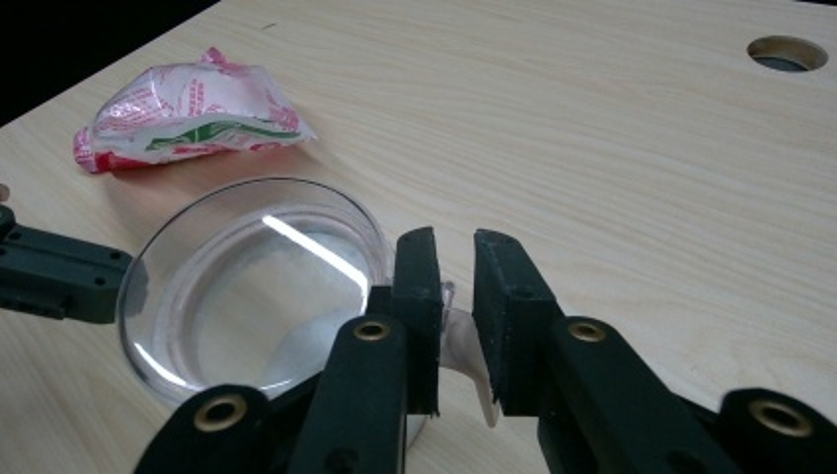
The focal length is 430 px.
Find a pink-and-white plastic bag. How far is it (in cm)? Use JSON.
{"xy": [204, 107], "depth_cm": 27.6}
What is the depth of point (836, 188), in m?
0.241
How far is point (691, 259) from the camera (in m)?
0.224
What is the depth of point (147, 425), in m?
0.207
